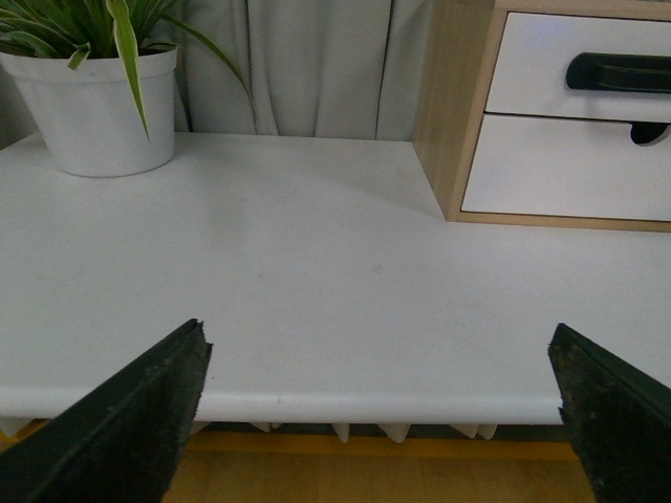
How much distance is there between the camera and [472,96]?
37.9 cm

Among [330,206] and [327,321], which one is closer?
[327,321]

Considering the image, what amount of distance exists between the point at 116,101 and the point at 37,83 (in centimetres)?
7.4

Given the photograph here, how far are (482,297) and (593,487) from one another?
0.886ft

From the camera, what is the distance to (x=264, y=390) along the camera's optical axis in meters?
0.260

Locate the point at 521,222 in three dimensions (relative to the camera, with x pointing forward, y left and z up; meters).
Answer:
(0.447, -0.199, 0.037)

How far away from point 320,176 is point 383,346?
0.308 metres

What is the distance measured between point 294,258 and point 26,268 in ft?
0.752

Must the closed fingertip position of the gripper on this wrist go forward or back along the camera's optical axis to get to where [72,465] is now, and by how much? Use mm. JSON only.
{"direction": "back", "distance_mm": 44}

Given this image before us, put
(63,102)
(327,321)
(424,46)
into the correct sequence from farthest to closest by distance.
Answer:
1. (424,46)
2. (63,102)
3. (327,321)

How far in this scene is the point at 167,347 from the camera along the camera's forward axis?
85 millimetres

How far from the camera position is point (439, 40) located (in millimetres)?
508

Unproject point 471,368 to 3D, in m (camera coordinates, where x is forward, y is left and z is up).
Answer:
(0.282, -0.092, -0.075)

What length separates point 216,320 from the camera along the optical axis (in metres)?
0.311

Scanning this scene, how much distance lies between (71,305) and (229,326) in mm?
125

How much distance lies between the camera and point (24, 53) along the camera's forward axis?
0.416 metres

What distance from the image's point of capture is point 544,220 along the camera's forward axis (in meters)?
0.444

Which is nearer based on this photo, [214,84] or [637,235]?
[637,235]

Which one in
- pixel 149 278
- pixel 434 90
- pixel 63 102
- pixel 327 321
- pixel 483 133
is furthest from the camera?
pixel 434 90

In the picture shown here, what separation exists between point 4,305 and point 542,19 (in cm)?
47.9

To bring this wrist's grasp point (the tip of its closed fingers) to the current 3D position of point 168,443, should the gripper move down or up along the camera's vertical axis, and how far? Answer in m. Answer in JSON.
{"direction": "down", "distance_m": 0.018}

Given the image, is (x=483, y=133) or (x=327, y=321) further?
(x=483, y=133)

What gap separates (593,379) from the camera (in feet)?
0.272

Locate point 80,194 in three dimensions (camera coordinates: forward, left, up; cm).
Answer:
(47.6, 29.3, 7.2)

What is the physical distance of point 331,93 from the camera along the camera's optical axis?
24.53 inches

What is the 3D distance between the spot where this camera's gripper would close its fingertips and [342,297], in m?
0.239

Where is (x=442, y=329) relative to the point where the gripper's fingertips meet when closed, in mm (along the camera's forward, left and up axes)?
(211, -70, -36)
